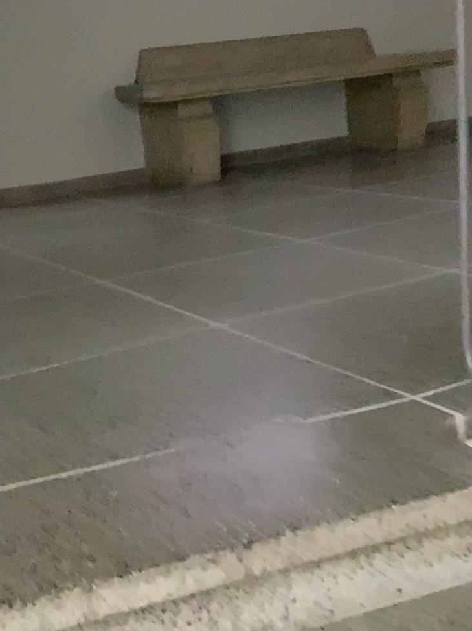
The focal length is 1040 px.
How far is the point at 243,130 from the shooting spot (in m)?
4.99

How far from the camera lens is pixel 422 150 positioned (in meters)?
4.97

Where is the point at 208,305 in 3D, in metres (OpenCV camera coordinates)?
(-0.07, -0.02, 2.52)

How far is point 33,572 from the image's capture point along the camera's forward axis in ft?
4.18

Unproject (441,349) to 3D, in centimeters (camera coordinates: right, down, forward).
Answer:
(41, 7, 205)

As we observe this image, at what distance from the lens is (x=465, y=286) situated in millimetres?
2383

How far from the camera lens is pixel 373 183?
420 cm

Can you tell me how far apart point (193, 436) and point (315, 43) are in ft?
12.1

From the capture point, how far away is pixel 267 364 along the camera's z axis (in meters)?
2.03

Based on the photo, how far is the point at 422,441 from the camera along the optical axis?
158cm

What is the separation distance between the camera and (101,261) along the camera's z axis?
3.19 metres

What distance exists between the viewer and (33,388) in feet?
6.58

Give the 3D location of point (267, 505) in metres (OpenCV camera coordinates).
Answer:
(0.04, 0.26, 1.41)
